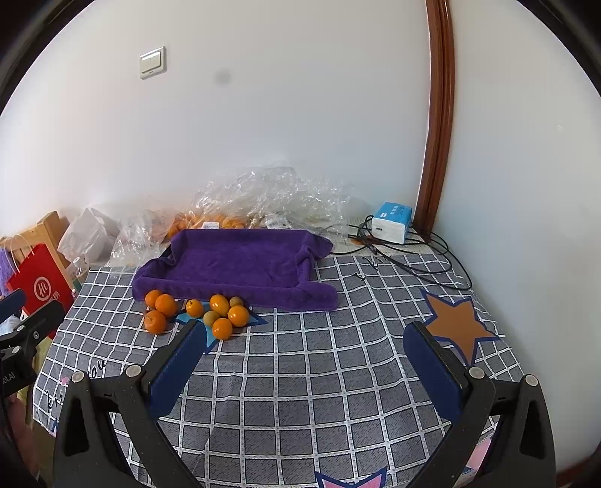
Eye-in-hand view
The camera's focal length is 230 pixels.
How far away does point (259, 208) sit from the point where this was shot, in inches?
The camera is 23.9 in from point (259, 208).
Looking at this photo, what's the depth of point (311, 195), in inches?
Close to 23.1 in.
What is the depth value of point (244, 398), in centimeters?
Depth: 24.7 cm.
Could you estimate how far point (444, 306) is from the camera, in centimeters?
Somewhere near 37.3 cm.
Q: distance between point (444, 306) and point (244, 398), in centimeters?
My estimate is 37.3 cm.
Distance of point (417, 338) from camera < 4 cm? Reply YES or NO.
NO
